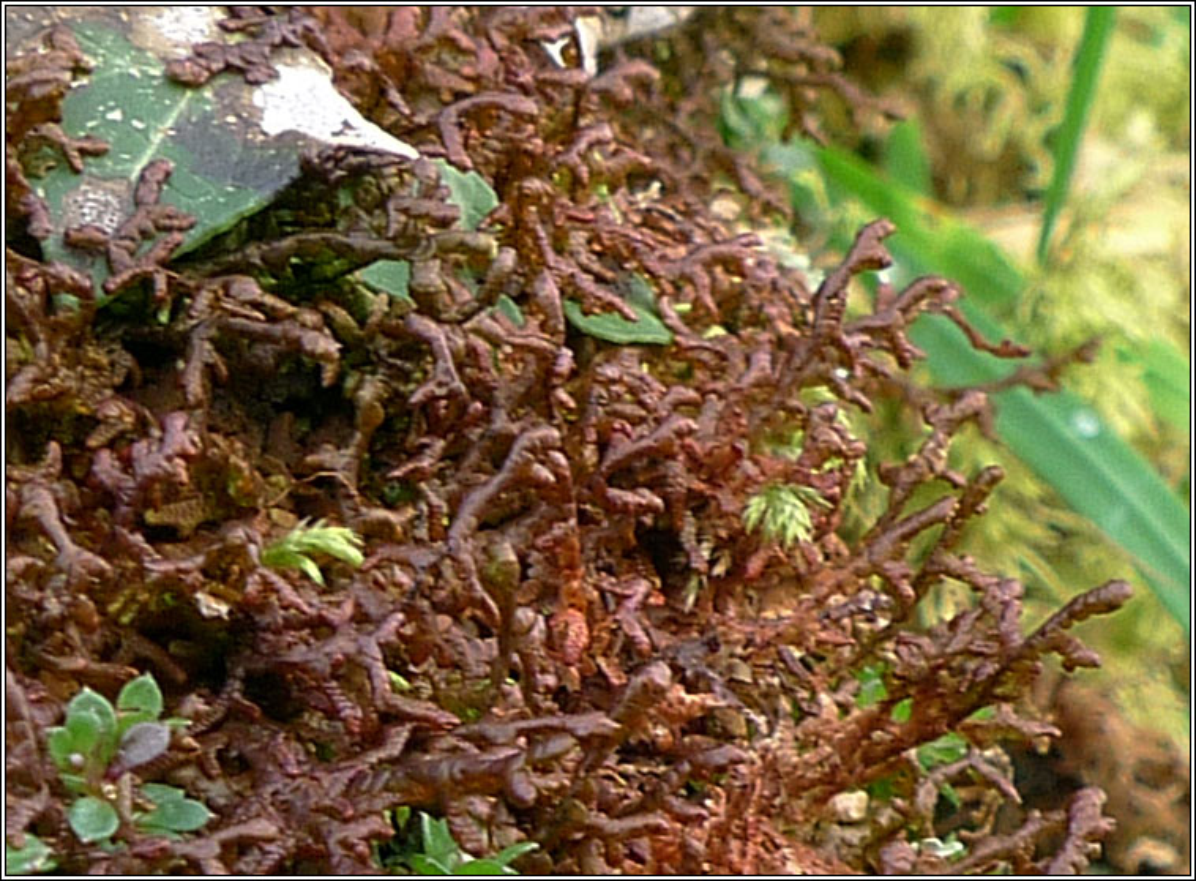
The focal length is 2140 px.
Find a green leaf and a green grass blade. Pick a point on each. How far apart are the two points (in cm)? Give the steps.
Green leaf: pixel (185, 130), depth ≈ 10.6 cm
Green grass blade: pixel (1076, 117), depth ≈ 14.6 cm
Difference across the image ≈ 5.4 cm
Depth difference = 14.6 − 10.6 = 4.0 cm
Total distance = √(difference across the image² + depth difference²) = √(5.4² + 4.0²) = 6.7 cm
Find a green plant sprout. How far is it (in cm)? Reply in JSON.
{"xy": [115, 755], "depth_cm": 8.9}
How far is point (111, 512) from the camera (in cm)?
9.6
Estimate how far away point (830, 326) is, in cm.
11.4
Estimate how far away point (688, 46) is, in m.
0.144
